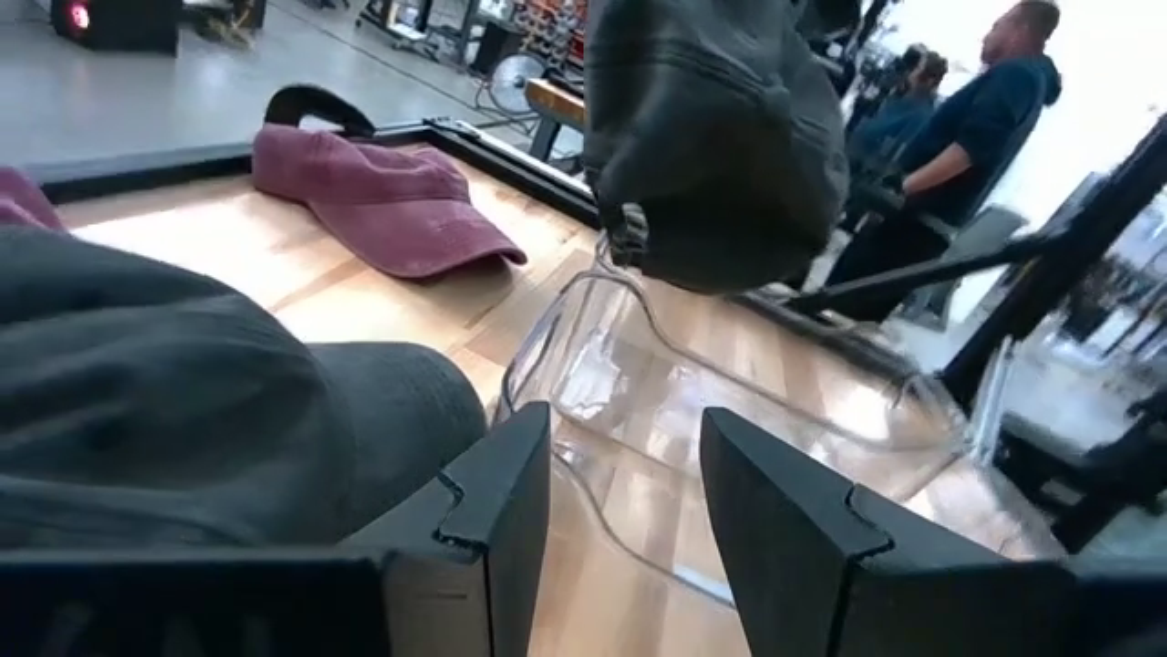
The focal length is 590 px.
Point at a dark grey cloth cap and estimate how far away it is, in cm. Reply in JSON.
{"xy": [201, 431], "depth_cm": 20.7}
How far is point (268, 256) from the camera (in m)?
0.41
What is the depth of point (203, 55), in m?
3.58
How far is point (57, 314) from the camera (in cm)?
21.1
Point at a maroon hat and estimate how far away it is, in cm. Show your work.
Location: (387, 198)
Edges: (256, 187), (495, 226)
Span in the image = sqrt((495 - 256)**2 + (226 - 187)**2) = 242 px
Physical span ~ 19.9 cm
Distance from the camera = focal length * physical span / span in the image = 590 * 19.9 / 242 = 48.5 cm
